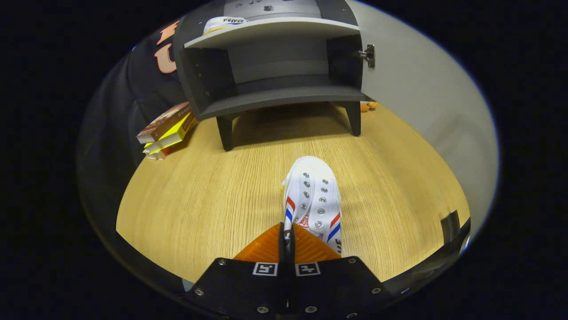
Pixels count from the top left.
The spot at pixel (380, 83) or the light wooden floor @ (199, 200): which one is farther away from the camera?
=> The light wooden floor @ (199, 200)
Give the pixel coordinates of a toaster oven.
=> No toaster oven visible
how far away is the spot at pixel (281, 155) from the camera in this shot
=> About 28.3 centimetres
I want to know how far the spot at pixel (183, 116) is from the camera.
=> About 38.1 centimetres
